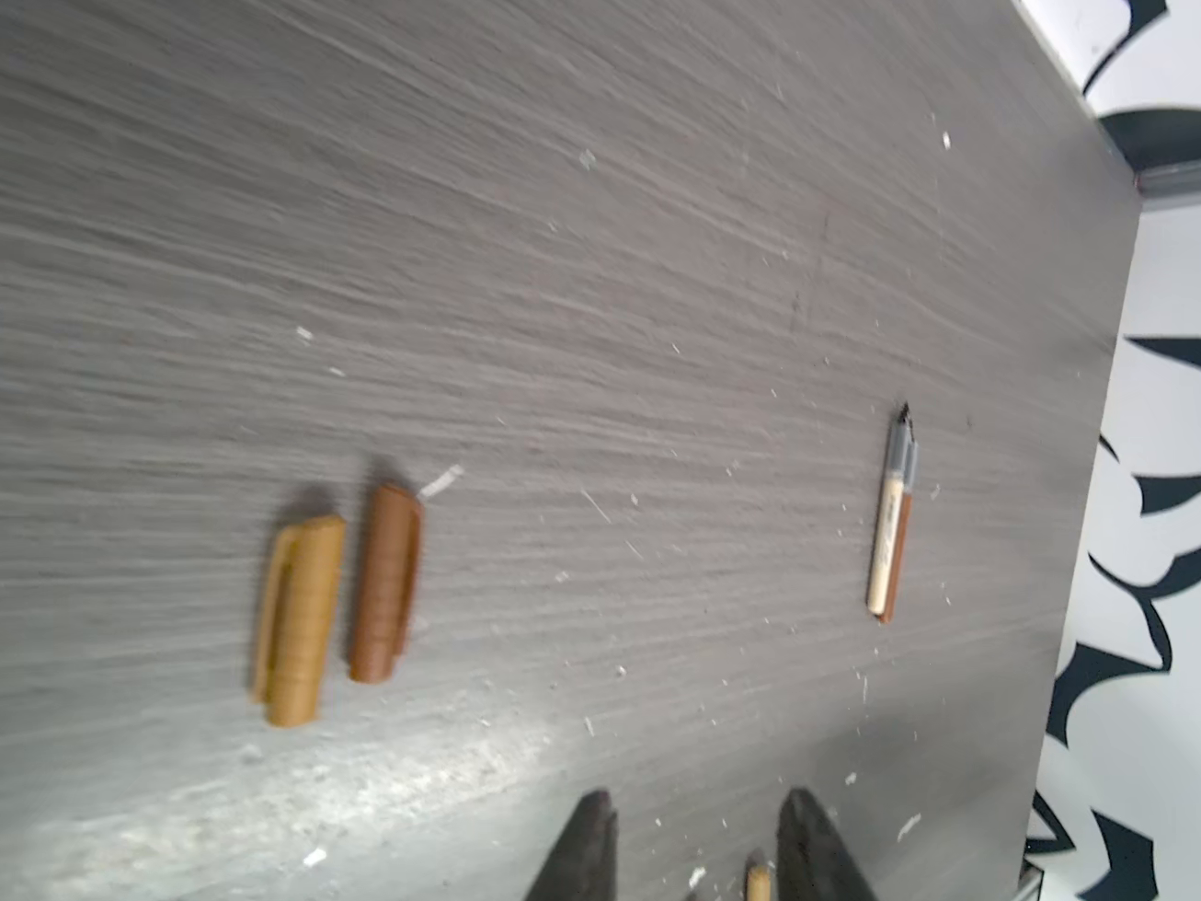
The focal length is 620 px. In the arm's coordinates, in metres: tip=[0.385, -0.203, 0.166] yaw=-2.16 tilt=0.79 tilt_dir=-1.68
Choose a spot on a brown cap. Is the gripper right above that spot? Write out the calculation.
Brown cap: pixel (387, 586)
Going straight down, the gripper lands at: (402, 606)
Offset right in the picture ≈ -0.004 m
Offset up in the picture ≈ 0.007 m
Picture right, in the arm's axes = (cos(yaw), sin(yaw)) = (cos(-2.16), sin(-2.16)) = (-0.556, -0.831)
Picture up, in the arm's axes = (-sin(yaw), cos(yaw)) = (0.831, -0.556)
Move = offset right × picture right + offset up × picture up = -0.004 × (-0.556, -0.831) + 0.007 × (0.831, -0.556) = (0.008, -0.001) m
New position = tip + move = (0.385, -0.203) + (0.008, -0.001) = (0.393, -0.204) m
Distance to move = √(0.008² + (-0.001)²) = 0.008 m
Lined up (within 0.02 m)? 0.008 < 0.02, so yes
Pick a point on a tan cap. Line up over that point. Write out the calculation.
Tan cap: pixel (296, 618)
Going straight down, the gripper lands at: (402, 606)
Offset right in the picture ≈ -0.028 m
Offset up in the picture ≈ 0.003 m
Picture right, in the arm's axes = (cos(yaw), sin(yaw)) = (cos(-2.16), sin(-2.16)) = (-0.556, -0.831)
Picture up, in the arm's axes = (-sin(yaw), cos(yaw)) = (0.831, -0.556)
Move = offset right × picture right + offset up × picture up = -0.028 × (-0.556, -0.831) + 0.003 × (0.831, -0.556) = (0.018, 0.022) m
New position = tip + move = (0.385, -0.203) + (0.018, 0.022) = (0.403, -0.181) m
Distance to move = √(0.018² + 0.022²) = 0.028 m
Lined up already (within 0.02 m)? 0.028 ≥ 0.02, so no
